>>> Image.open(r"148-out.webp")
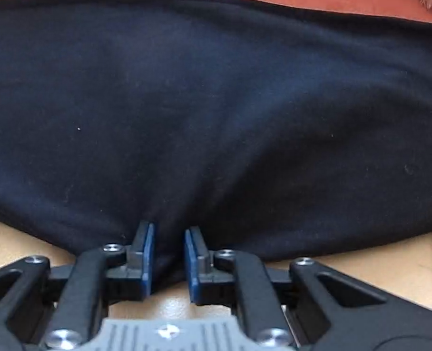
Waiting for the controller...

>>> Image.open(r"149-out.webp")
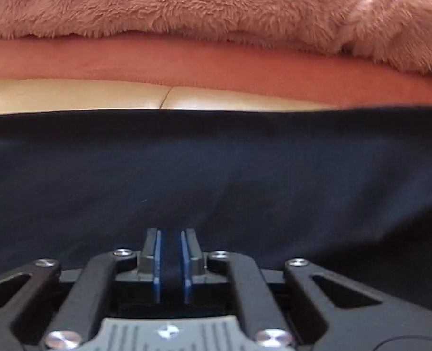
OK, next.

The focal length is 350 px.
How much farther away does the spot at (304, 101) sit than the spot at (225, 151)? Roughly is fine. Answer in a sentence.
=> Subtracting the depth of the spot at (225, 151) from that of the spot at (304, 101) gives 12 cm.
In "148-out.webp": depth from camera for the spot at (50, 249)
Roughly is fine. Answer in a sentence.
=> The estimated depth of the spot at (50, 249) from the camera is 14 cm.
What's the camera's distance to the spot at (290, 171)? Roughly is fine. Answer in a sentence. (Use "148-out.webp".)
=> The camera is separated from the spot at (290, 171) by 17 cm.
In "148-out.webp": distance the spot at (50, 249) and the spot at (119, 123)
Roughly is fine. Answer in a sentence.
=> The spot at (50, 249) and the spot at (119, 123) sit about 7 cm from each other.
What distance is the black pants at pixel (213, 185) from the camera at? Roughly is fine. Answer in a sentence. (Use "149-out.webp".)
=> The camera is separated from the black pants at pixel (213, 185) by 22 cm.
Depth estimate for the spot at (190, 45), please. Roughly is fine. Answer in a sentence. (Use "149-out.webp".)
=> The spot at (190, 45) is at a depth of 41 cm.
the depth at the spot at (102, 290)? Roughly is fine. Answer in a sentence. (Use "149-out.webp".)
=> The distance from the camera to the spot at (102, 290) is 8 cm.
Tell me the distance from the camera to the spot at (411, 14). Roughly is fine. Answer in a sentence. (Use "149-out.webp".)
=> The spot at (411, 14) appears at a camera distance of 35 cm.
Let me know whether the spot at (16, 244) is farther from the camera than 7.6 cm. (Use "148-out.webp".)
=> Yes.
